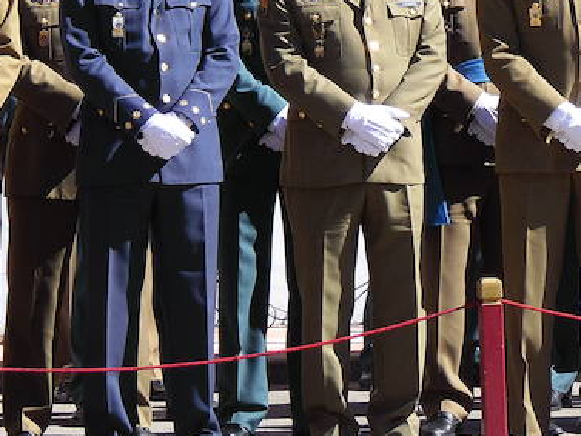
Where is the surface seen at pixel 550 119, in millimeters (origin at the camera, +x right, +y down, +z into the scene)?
(924, -350, 15957)

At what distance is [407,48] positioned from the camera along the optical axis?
53.8 feet

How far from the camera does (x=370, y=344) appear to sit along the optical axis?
668 inches

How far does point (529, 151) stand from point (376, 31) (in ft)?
2.30

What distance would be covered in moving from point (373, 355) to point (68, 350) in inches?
119

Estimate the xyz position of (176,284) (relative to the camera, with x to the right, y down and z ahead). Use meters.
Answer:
(-0.41, 0.24, 16.13)

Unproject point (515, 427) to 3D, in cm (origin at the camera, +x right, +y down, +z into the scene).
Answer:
(81, 76, 1626)

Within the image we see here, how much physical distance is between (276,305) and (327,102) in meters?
7.51

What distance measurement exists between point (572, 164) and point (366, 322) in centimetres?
188

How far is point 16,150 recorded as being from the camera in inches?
694

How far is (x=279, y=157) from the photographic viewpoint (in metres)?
17.8

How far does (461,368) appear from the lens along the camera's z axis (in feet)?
59.4

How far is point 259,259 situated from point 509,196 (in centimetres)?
162

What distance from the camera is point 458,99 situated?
1740 centimetres

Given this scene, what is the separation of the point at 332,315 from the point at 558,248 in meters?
0.87

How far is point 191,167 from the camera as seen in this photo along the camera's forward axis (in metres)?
16.0

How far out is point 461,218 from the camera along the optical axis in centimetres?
1758

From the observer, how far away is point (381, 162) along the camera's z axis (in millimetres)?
16115
